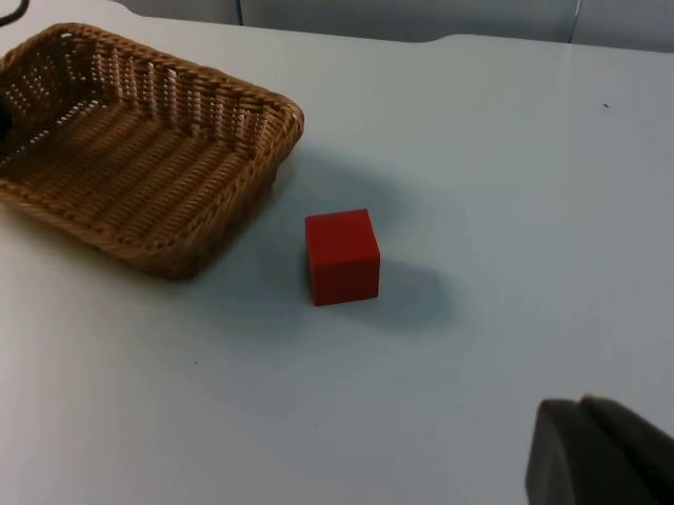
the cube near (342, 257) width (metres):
0.05
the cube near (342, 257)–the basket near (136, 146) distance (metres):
0.27
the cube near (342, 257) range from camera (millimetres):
459
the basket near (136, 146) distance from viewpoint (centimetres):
62
